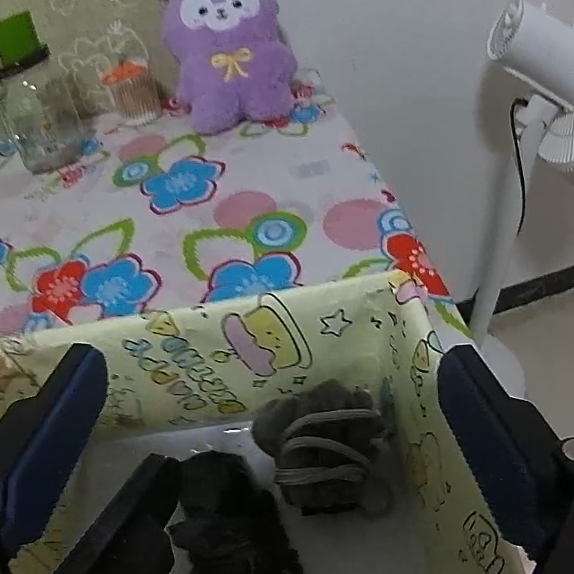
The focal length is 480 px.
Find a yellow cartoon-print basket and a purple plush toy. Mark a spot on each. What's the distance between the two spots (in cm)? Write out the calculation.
Yellow cartoon-print basket: pixel (194, 365), depth ≈ 20.6 cm
Purple plush toy: pixel (220, 26), depth ≈ 49.7 cm
Gap in the image plane ≈ 27.8 cm
Depth gap = 49.7 - 20.6 = 29.1 cm
Straight-line distance = √(gap in the image plane² + depth gap²) = √(27.8² + 29.1²) = 40.2 cm
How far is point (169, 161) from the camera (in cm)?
49.5
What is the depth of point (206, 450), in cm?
22.8
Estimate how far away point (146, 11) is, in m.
0.57
